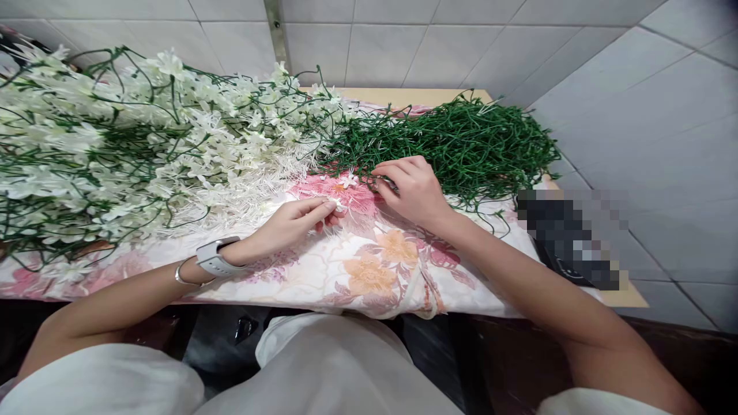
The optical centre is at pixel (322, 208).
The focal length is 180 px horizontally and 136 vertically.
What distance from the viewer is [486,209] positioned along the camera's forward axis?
28.5 centimetres

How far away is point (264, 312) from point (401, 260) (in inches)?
21.04

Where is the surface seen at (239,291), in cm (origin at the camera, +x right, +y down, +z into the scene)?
(-10.5, 13.9, 22.7)

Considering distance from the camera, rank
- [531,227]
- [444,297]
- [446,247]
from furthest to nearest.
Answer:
[531,227] > [446,247] > [444,297]

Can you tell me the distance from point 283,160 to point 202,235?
191 millimetres

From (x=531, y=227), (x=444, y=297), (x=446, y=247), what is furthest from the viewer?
(x=531, y=227)

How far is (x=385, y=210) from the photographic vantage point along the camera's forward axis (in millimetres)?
283

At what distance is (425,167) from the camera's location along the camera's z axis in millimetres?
223

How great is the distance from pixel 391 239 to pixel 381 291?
0.088 m

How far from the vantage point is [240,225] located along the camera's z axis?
0.269 m

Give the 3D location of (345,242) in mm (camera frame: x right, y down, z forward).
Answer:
(32, 65, 255)

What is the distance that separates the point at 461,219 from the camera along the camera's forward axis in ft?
0.698

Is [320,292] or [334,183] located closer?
[320,292]

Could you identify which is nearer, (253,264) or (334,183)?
(253,264)

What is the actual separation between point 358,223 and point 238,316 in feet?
1.776

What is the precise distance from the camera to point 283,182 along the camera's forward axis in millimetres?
300

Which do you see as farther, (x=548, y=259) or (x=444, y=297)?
(x=548, y=259)

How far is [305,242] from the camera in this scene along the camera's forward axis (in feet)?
0.836

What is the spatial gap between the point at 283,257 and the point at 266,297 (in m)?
0.064

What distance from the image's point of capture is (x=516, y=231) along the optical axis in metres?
0.267

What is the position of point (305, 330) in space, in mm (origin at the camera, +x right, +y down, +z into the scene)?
(-32, 293, 328)

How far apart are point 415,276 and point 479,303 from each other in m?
0.086

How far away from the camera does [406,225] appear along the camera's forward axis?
0.266 m
